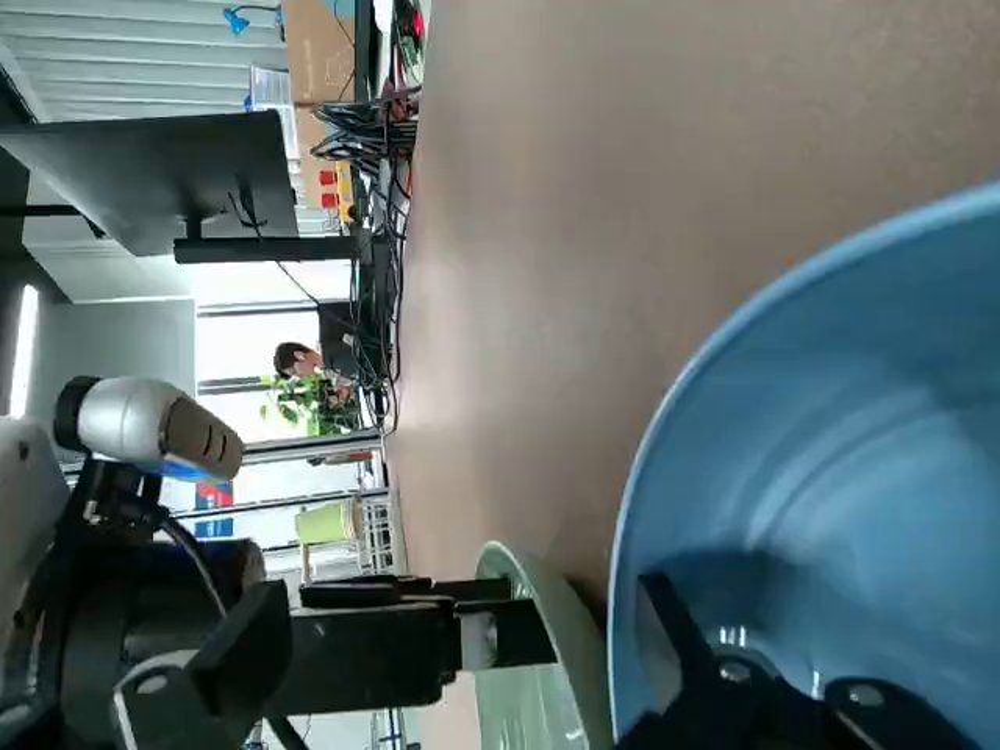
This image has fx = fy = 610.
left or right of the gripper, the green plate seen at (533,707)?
right
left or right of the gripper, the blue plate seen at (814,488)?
right
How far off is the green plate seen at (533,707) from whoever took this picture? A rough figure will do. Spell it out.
two hundred eighty-five millimetres
